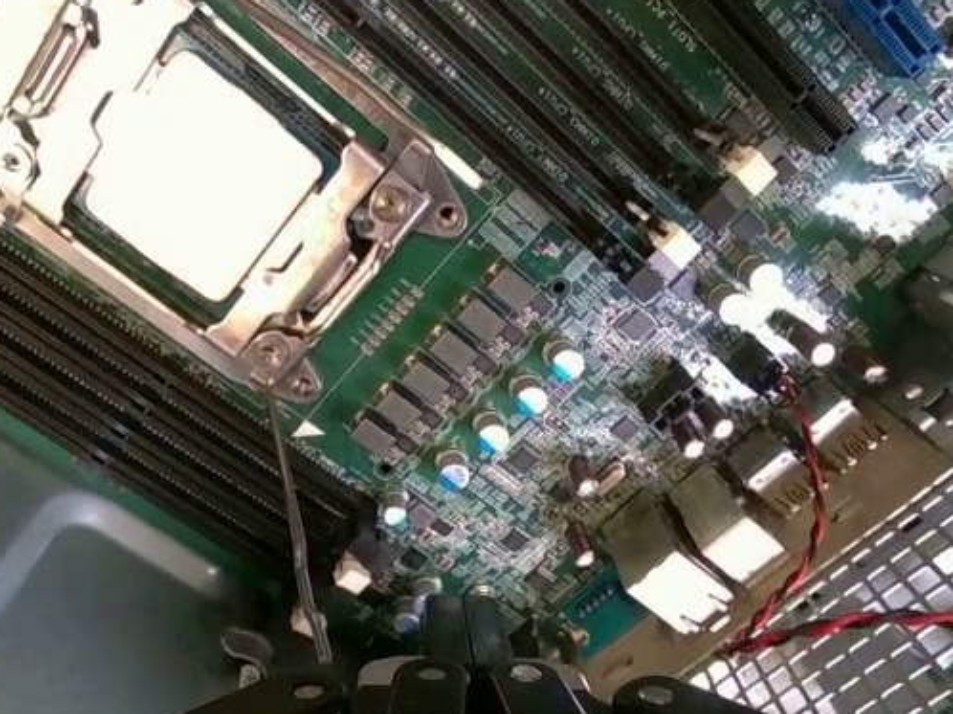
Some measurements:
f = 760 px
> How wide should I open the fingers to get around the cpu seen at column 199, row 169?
44 millimetres or so.
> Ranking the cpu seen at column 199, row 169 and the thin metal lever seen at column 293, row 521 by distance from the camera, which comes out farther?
The thin metal lever is the more distant one.
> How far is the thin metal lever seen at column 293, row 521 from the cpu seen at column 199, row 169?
~88 millimetres
